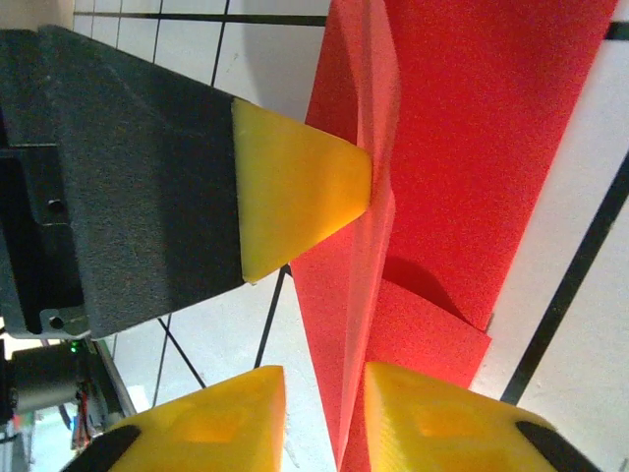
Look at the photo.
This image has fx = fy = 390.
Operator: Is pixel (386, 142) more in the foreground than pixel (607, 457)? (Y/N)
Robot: N.
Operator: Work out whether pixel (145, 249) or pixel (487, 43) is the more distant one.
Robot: Pixel (487, 43).
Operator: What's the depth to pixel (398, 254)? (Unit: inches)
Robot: 4.9 in.
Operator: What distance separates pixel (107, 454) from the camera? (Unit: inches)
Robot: 2.3 in.
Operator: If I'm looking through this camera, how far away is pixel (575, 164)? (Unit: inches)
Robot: 3.6 in.
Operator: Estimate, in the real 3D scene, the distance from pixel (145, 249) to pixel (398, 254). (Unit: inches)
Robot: 3.1 in.
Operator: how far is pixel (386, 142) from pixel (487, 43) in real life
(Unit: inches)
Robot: 1.5 in.
